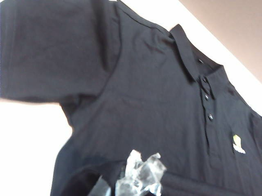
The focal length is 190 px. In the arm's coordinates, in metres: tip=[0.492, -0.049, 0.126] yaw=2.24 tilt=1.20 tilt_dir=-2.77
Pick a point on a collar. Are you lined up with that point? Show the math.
Collar: pixel (184, 53)
Spot straight below the gripper: (57, 190)
Error right in the picture ≈ 0.181 m
Error up in the picture ≈ 0.264 m
Picture right, in the arm's axes = (cos(yaw), sin(yaw)) = (cos(2.24), sin(2.24)) = (-0.620, 0.784)
Picture up, in the arm's axes = (-sin(yaw), cos(yaw)) = (-0.784, -0.620)
Move = error right · picture right + error up · picture up = 0.181 · (-0.620, 0.784) + 0.264 · (-0.784, -0.620) = (-0.319, -0.022) m
Target = tip + move = (0.492, -0.049) + (-0.319, -0.022) = (0.173, -0.071) m
Length of the move = √((-0.319)² + (-0.022)²) = 0.320 m
Lined up (within 0.02 m)? 0.320 ≥ 0.02, so no
